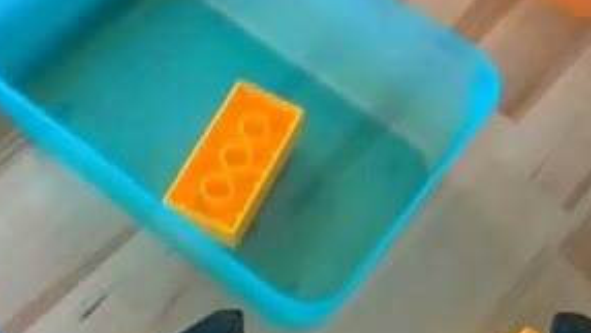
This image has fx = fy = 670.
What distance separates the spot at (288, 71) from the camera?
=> Its depth is about 13.1in.
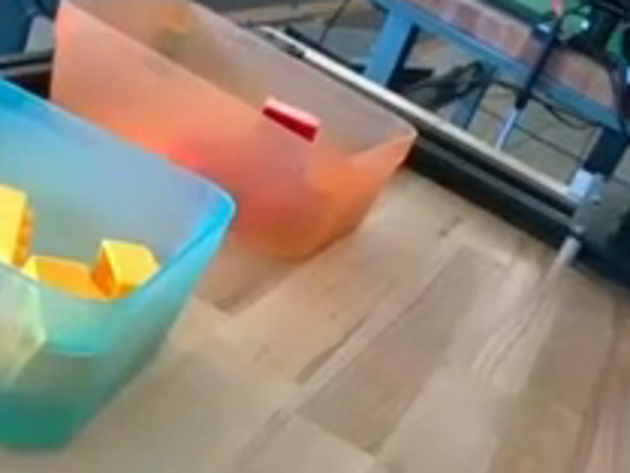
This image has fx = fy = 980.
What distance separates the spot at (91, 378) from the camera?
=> Its depth is about 12.5in.
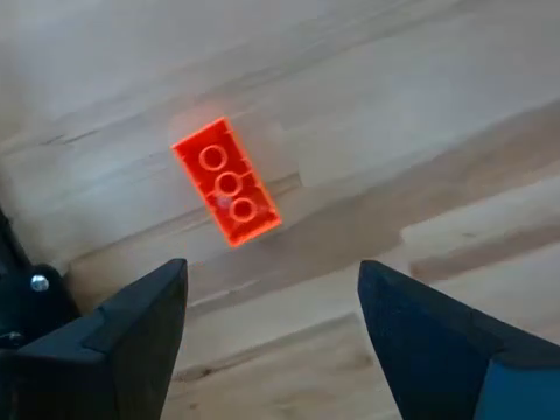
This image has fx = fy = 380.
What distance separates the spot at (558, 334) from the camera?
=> Its depth is about 10.7in.
